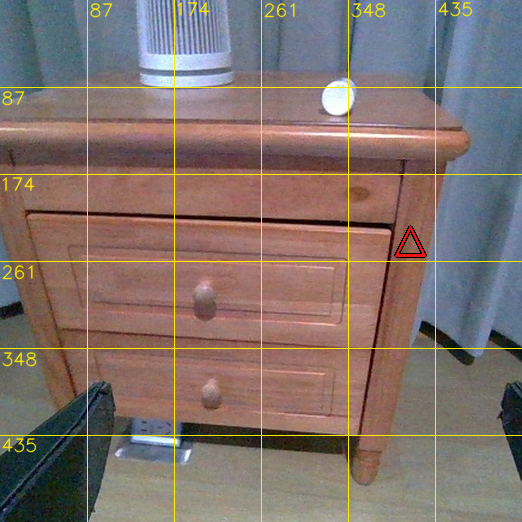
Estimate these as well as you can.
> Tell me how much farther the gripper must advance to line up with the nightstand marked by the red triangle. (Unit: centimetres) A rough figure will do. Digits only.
36
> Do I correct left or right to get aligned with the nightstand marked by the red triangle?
right
